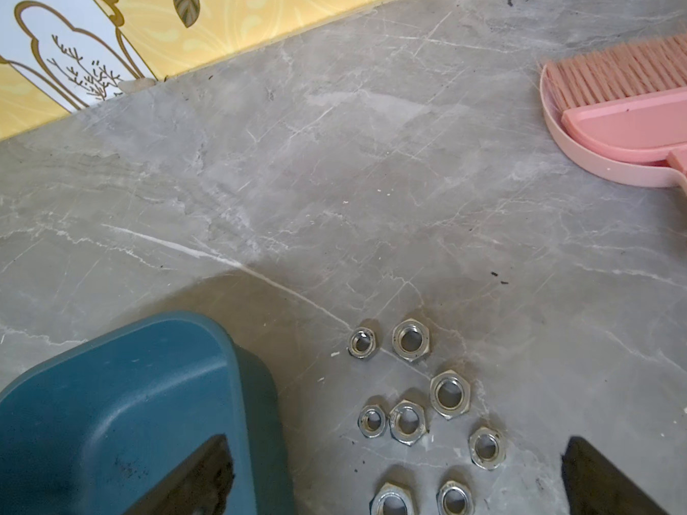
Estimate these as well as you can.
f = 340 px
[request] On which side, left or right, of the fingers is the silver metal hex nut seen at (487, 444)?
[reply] Right.
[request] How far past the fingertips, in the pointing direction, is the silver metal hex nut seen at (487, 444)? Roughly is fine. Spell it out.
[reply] Seven centimetres.
